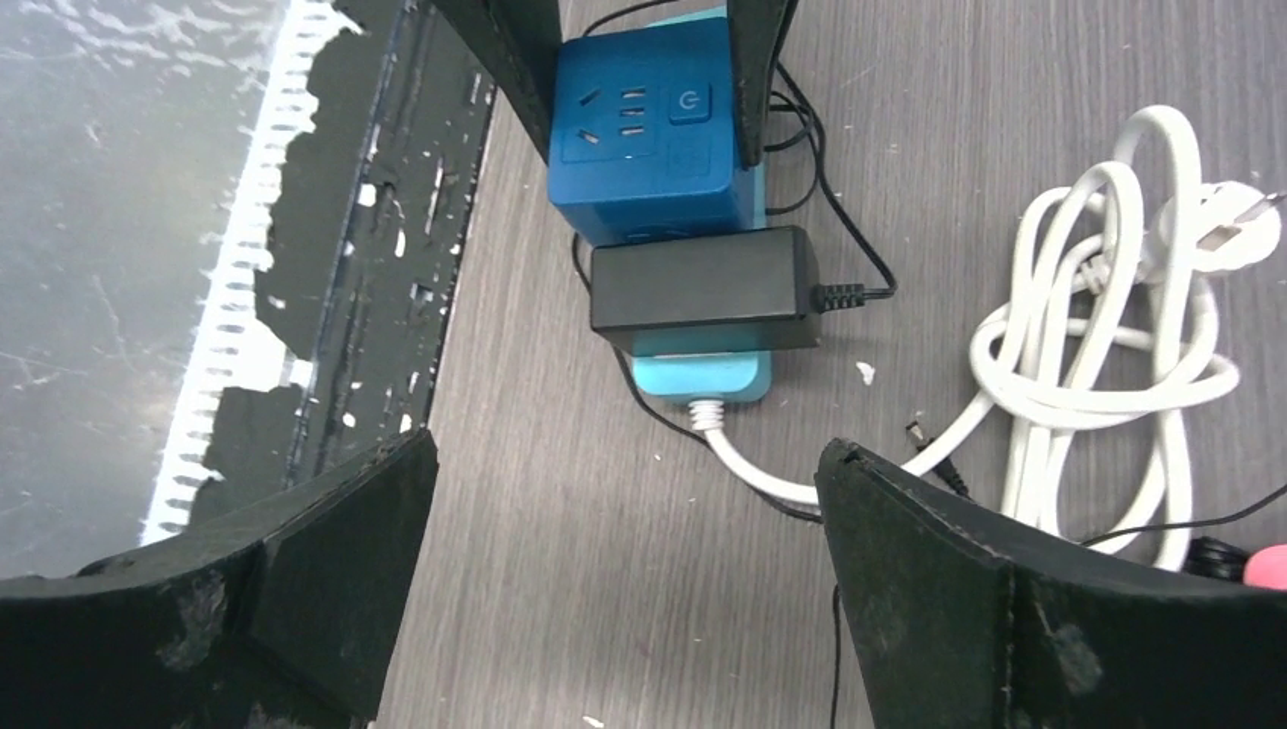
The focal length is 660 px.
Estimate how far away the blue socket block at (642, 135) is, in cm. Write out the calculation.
Actual span ≈ 5.7 cm
Edges: (551, 151), (732, 120)
Span in pixels = √((732 - 551)² + (151 - 120)²) = 184 px
Depth = focal length · actual span / span in pixels = 660 · 5.7 / 184 = 20.4 cm
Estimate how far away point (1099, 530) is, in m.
0.26
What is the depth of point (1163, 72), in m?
0.29
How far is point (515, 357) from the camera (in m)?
0.30
